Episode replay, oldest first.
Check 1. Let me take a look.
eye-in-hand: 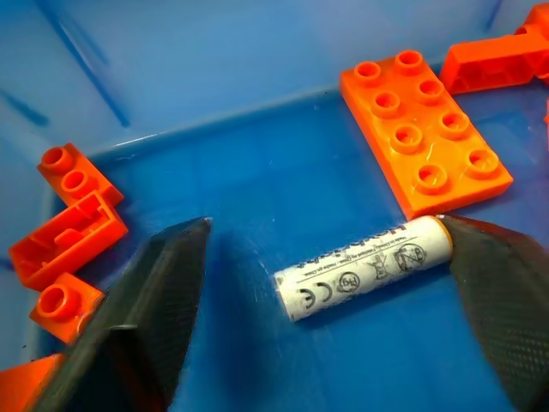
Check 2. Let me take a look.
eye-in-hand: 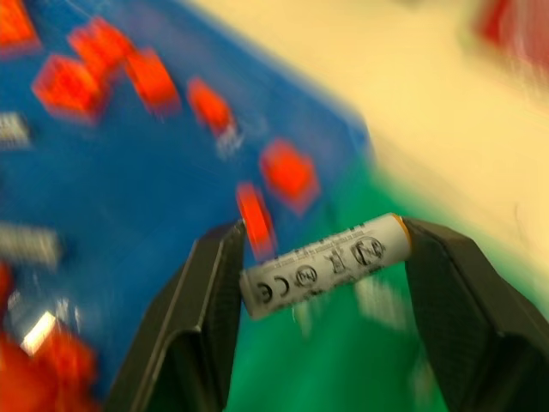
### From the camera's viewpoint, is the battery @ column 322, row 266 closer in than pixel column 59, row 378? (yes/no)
Yes.

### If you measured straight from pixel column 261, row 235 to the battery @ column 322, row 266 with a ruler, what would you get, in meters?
0.108 meters.

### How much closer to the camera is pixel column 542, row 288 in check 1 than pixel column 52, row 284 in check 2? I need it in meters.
0.112 meters.

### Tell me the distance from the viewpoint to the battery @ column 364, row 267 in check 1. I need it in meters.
0.091 meters.

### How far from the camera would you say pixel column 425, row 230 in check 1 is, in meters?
0.093 meters.

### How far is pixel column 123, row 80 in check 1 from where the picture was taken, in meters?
0.115 meters.

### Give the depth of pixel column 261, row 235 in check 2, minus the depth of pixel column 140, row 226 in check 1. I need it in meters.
0.077 meters.

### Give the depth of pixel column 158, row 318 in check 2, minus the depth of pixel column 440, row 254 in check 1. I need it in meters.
-0.028 meters.

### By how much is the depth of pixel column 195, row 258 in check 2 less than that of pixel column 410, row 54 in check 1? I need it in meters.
0.046 meters.

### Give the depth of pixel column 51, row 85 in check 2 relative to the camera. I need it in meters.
0.219 meters.

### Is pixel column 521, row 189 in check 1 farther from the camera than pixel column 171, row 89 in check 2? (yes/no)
No.

